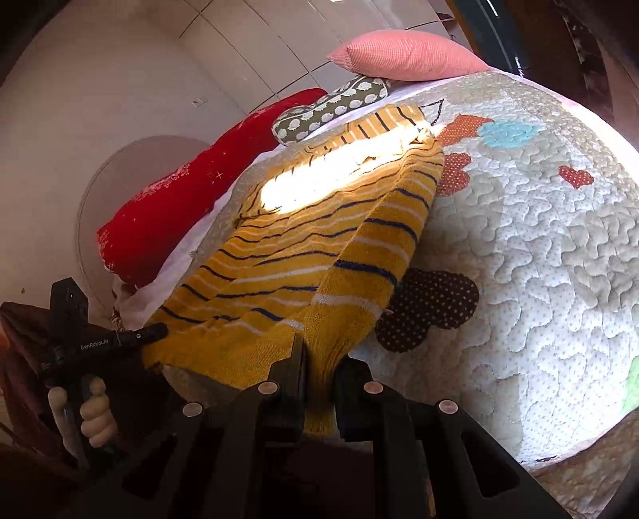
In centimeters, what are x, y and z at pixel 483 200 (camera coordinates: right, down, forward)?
(15.6, -7.0, 18.2)

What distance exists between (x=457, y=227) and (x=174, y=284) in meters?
0.599

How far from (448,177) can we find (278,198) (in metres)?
0.306

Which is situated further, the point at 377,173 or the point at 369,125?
the point at 369,125

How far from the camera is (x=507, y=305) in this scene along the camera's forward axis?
119 millimetres

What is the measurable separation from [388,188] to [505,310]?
0.193 metres

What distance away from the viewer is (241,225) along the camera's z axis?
44.2 centimetres

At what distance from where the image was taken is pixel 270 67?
5.444ft

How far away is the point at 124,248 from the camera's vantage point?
67.2 cm

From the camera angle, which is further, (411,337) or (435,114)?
(435,114)

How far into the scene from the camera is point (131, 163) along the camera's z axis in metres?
1.226

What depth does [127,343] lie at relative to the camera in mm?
211

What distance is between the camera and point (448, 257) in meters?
0.175

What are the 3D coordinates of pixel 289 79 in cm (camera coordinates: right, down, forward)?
(-24.5, -183.1, 175.5)

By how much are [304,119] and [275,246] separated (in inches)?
22.43

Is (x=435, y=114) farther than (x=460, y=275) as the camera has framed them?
Yes

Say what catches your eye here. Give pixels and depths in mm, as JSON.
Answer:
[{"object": "sweater", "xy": [271, 255], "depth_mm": 311}, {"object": "quilt", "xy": [519, 248], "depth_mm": 135}]

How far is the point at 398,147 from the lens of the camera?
1.004 feet
